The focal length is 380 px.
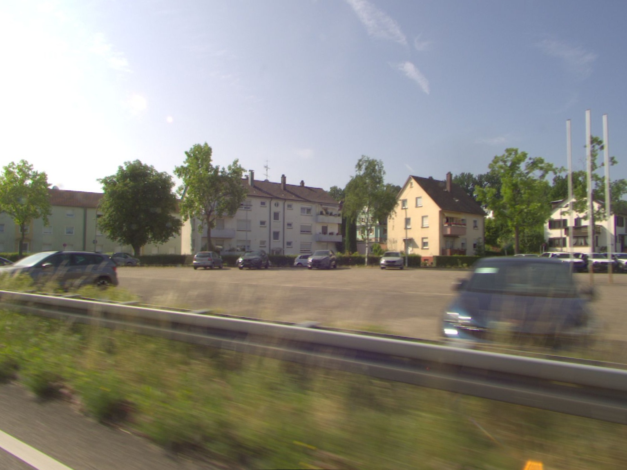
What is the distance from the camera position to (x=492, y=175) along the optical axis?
4175 cm

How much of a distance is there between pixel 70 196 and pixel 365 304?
208ft

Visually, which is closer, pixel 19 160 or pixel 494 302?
pixel 494 302

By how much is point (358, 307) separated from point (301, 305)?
1.72m

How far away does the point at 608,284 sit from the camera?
1895 centimetres

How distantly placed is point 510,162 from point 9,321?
135 feet

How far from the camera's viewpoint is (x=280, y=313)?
10.3 meters

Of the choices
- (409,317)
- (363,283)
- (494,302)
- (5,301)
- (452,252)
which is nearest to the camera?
(494,302)

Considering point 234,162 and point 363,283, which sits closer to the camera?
point 363,283

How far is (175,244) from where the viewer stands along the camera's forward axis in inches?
2625

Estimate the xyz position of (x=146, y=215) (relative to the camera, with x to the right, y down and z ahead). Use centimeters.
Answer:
(-2077, -234, 4713)

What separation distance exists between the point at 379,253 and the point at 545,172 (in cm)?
2075

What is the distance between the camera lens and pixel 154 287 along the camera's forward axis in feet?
53.9

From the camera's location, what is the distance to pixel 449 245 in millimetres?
51490

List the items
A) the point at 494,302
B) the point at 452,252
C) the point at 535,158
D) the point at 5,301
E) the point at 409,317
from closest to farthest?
the point at 494,302 → the point at 5,301 → the point at 409,317 → the point at 535,158 → the point at 452,252

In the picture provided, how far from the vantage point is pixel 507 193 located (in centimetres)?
3948

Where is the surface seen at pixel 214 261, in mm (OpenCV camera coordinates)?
(-8262, 2099, 31893)

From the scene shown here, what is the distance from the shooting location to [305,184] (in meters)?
63.8

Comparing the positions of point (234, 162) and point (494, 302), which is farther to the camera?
point (234, 162)

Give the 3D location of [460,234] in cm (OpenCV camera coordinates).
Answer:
(1894, -11, 5059)

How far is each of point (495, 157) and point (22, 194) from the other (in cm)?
4559

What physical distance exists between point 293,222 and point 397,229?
1500 centimetres

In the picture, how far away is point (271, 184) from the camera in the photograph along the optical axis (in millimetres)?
59473
